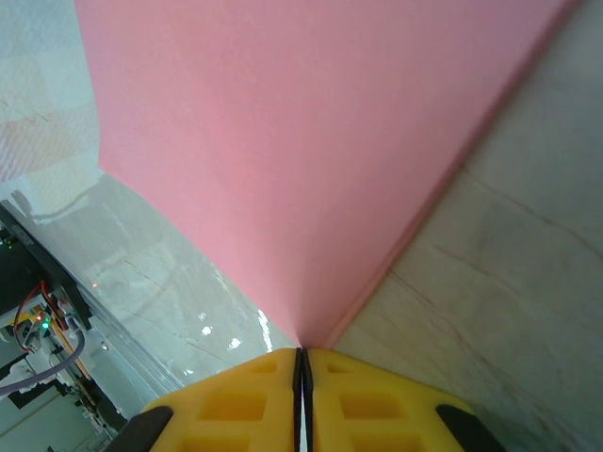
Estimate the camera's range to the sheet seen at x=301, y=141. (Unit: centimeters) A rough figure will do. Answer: The sheet seen at x=301, y=141 appears at a camera distance of 6 cm.
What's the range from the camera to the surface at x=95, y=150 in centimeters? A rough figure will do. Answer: In camera coordinates, the surface at x=95, y=150 has a depth of 13 cm.
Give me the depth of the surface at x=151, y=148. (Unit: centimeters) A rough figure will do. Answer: The depth of the surface at x=151, y=148 is 10 cm.
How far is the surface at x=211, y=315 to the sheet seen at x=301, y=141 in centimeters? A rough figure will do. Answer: The distance separating the surface at x=211, y=315 and the sheet seen at x=301, y=141 is roughly 9 cm.
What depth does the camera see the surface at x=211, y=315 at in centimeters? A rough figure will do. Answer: Along the camera's viewing axis, the surface at x=211, y=315 is 13 cm out.
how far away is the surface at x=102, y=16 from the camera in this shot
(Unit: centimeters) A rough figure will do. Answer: Along the camera's viewing axis, the surface at x=102, y=16 is 8 cm out.
